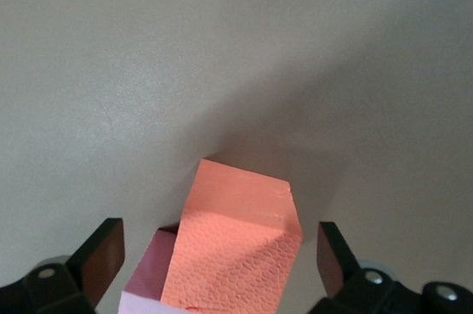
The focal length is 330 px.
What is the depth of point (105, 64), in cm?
20.7
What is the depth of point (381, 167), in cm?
21.4
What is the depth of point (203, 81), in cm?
20.7
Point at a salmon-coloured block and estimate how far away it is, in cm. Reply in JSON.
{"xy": [240, 235], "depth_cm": 16.0}
